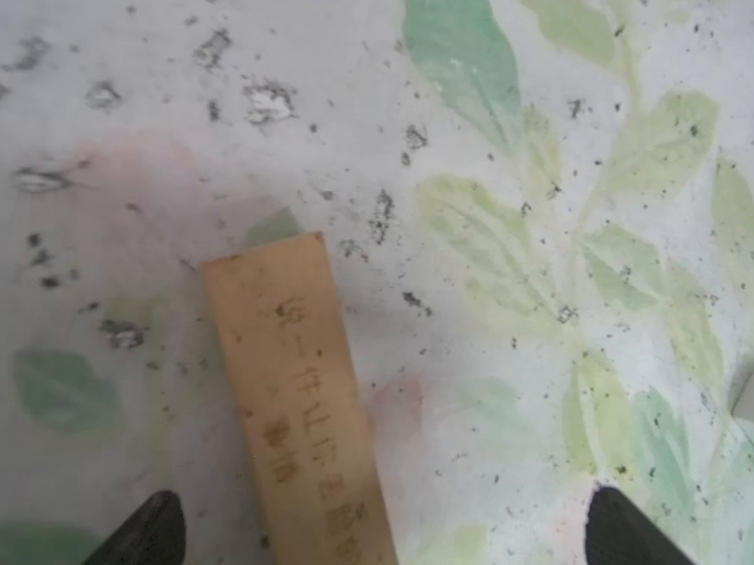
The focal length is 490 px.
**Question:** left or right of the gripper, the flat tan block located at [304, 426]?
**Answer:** left

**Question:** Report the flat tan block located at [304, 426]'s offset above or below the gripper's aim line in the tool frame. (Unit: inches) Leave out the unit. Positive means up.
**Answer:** +0.4

